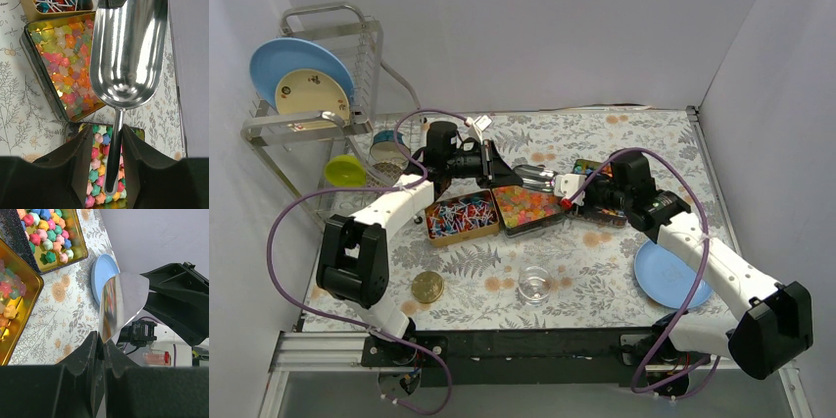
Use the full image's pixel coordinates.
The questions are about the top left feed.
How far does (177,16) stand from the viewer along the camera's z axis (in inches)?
22.28

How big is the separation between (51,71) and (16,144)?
0.456 ft

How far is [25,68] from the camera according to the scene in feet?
0.981

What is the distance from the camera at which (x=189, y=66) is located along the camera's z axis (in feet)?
1.833

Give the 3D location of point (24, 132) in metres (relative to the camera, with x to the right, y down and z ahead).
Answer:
(-0.137, 0.048, 0.293)

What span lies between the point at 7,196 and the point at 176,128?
1.916 ft

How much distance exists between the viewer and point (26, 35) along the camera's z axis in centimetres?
26.0

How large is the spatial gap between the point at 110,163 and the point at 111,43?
96 mm

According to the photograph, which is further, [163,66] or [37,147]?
[163,66]

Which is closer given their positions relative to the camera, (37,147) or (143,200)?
(143,200)

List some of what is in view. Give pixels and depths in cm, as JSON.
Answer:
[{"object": "metal scoop", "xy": [127, 56], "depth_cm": 14.1}]

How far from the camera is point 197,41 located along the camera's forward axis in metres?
0.528

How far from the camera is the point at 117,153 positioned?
126 mm

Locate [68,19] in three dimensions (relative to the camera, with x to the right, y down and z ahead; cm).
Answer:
(-6.4, -15.3, 31.0)

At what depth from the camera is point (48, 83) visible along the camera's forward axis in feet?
0.905

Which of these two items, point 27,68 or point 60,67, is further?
point 60,67

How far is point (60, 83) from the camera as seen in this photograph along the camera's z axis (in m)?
0.322

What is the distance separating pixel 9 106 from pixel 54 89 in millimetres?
82
